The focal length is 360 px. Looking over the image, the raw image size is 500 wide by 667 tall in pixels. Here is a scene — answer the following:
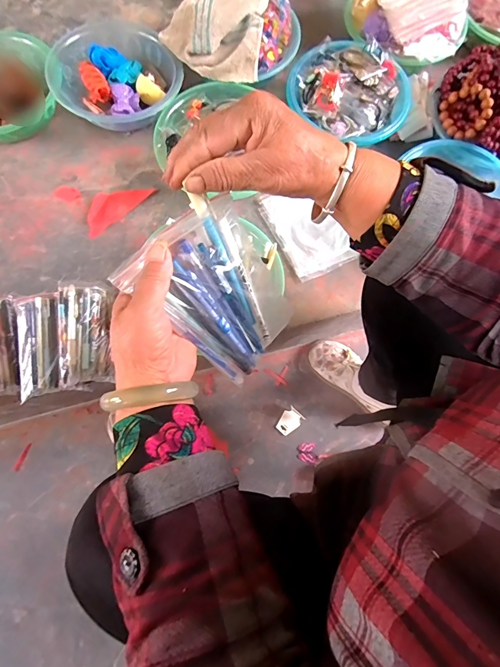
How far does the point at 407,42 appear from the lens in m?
0.686

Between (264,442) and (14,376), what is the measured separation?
475mm

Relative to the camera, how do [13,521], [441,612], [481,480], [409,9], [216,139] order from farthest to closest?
[13,521] > [409,9] > [216,139] > [481,480] > [441,612]

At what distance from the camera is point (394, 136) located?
2.306 feet

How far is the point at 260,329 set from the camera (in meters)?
0.365

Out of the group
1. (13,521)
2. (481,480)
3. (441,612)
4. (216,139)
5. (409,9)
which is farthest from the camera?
(13,521)

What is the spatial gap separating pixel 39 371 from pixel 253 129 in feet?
1.631

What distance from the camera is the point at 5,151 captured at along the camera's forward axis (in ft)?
2.270

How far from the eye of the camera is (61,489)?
2.412 feet

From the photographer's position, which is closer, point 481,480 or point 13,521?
point 481,480

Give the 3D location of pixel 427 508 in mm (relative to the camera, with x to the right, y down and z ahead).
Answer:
(107, 105, 215)

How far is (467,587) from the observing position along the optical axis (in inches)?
6.69

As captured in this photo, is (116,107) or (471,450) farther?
(116,107)

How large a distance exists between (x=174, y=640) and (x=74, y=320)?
1.510 ft

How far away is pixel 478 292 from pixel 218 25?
0.659 m

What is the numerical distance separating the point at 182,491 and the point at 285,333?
42.7cm

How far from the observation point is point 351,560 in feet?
0.768

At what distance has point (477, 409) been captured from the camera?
246mm

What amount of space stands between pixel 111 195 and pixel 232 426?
1.701 ft

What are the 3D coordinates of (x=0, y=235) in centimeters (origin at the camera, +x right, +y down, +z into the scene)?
(-45.7, -18.0, 65.6)

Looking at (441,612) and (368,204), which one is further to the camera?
(368,204)

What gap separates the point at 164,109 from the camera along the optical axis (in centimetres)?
64.2

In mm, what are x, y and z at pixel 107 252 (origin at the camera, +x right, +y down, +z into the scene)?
(-260, -148, 652)
